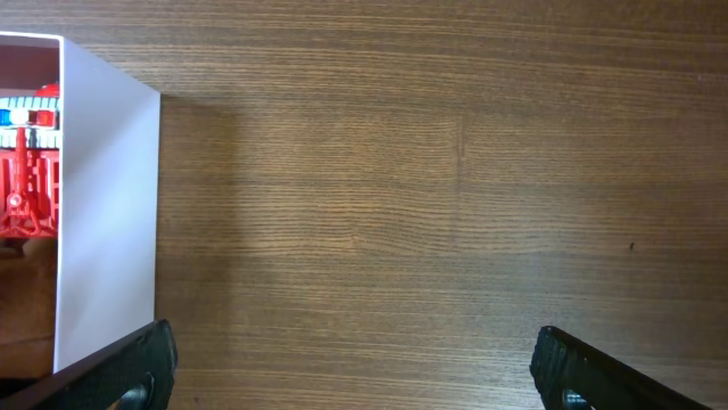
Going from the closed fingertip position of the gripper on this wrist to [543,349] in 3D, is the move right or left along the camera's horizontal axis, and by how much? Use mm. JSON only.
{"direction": "right", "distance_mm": 45}

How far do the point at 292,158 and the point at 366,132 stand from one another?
0.186ft

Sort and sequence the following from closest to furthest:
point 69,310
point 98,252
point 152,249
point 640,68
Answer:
point 69,310
point 98,252
point 152,249
point 640,68

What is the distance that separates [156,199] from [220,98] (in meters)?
0.085

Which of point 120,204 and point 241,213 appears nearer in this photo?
point 120,204

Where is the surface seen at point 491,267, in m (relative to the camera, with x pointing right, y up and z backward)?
(0.097, -0.047, -0.272)

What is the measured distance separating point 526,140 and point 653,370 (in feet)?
0.656

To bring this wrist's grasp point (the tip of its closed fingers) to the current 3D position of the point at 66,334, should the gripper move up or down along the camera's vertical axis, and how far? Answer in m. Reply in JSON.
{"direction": "down", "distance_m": 0.026}

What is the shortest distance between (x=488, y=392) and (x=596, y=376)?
23.4cm

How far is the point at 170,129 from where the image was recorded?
0.264 meters

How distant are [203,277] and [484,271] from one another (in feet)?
0.671

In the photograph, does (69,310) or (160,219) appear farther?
(160,219)

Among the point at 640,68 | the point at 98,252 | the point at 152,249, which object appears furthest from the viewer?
the point at 640,68

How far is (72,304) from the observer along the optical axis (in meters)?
0.175

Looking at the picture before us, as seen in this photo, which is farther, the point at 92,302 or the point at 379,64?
the point at 379,64

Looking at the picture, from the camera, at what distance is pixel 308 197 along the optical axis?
26.7 cm

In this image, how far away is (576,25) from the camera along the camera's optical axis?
275mm

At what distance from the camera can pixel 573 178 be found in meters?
0.275

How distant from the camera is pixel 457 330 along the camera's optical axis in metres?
0.272

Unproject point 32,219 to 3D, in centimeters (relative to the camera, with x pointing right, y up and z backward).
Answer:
(-17.2, -0.8, -19.1)

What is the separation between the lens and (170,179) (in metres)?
0.263

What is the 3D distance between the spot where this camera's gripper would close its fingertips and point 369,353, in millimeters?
190

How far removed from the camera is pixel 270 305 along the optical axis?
10.49 inches

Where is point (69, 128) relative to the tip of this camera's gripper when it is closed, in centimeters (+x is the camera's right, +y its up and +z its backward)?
(-13.6, 7.0, -7.6)

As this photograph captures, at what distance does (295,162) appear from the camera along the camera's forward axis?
267 mm

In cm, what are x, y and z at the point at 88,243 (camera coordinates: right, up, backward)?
(-13.9, -2.0, -18.6)

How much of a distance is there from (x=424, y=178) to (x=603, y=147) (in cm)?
13.8
